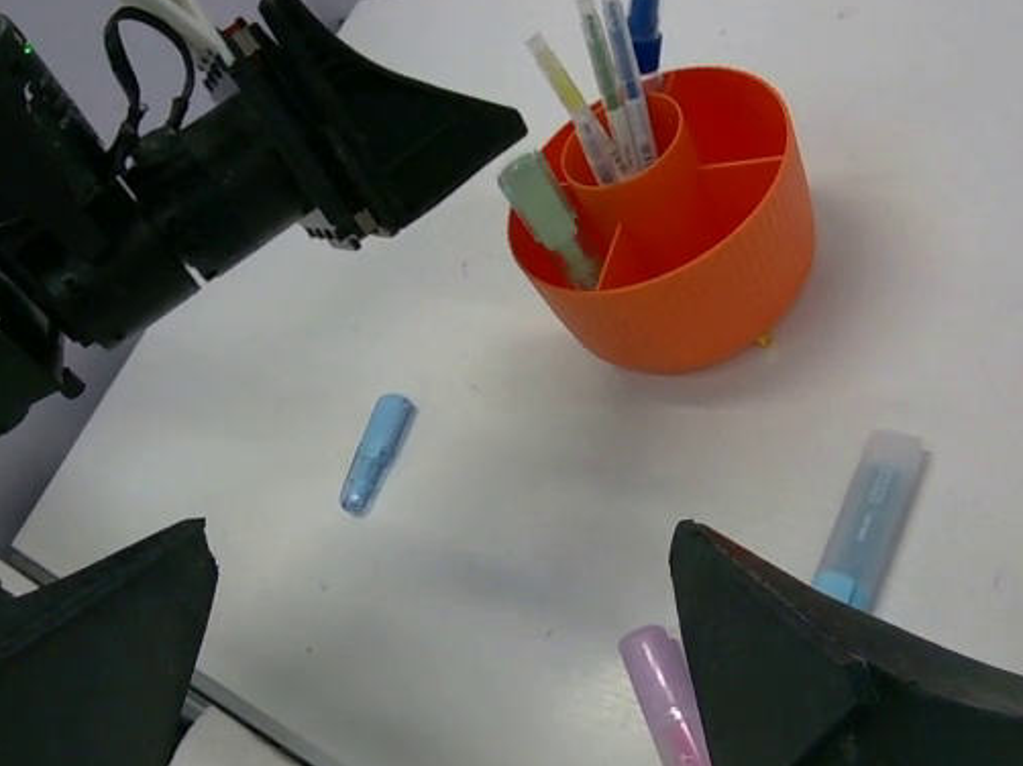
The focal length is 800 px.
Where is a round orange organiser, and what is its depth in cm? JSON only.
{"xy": [734, 263], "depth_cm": 36.3}
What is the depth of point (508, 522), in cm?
45.8
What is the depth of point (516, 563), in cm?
44.2
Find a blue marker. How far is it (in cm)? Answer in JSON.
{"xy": [392, 416], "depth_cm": 53.2}
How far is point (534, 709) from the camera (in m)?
0.396
